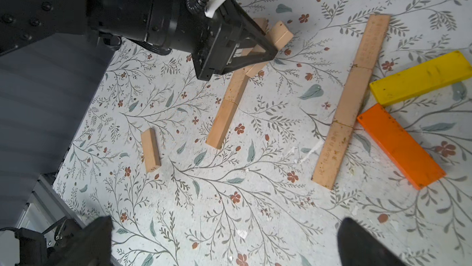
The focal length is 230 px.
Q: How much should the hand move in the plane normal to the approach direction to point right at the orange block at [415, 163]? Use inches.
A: Move the gripper 8 in right and 3 in down.
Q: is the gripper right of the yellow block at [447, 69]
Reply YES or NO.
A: NO
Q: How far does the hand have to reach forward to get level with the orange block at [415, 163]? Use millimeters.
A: Around 125 mm to go.
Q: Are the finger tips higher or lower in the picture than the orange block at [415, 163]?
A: In the picture, the finger tips appear lower than the orange block at [415, 163].
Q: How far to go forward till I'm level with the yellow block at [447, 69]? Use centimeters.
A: 18 cm from the fingertips.
